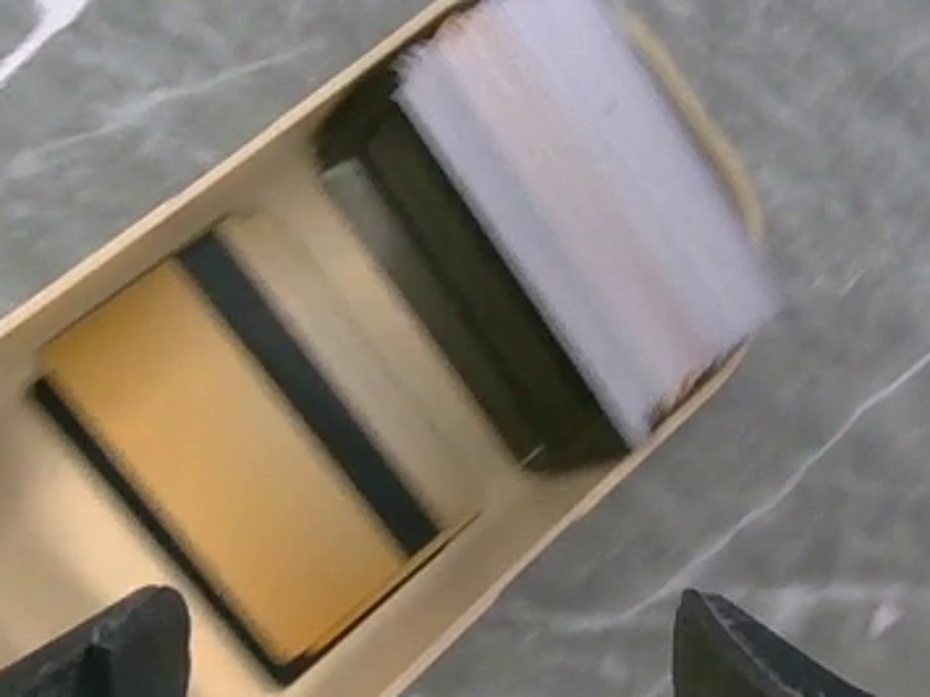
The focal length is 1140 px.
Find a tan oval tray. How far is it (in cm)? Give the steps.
Pixel: (14, 543)
Opposite edges: (150, 213), (457, 634)
Size in pixels = √((457 − 150)² + (634 − 213)²) = 521 px
Actual size ≈ 10.5 cm
Distance from the camera = focal length × actual size ÷ size in pixels = 1140 × 10.5 ÷ 521 = 23.0 cm
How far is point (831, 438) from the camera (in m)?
0.318
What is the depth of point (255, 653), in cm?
25.3
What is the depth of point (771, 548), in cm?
31.0
